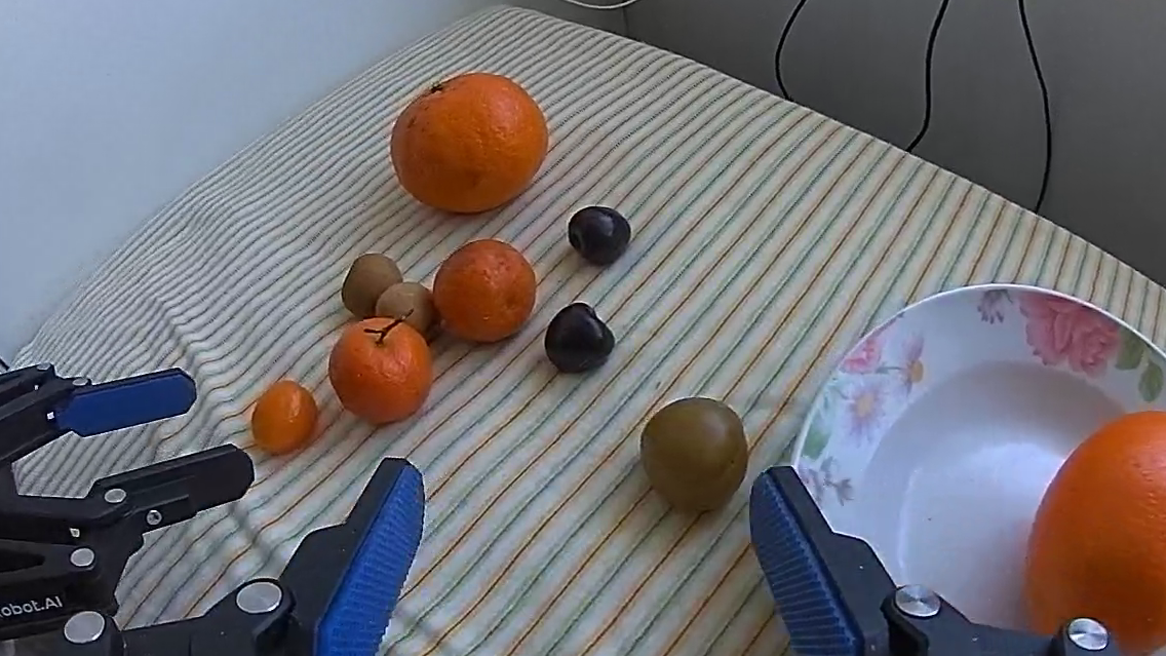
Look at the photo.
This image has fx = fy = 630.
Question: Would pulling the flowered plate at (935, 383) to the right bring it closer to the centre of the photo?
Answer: no

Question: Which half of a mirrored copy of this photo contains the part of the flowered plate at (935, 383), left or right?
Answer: left

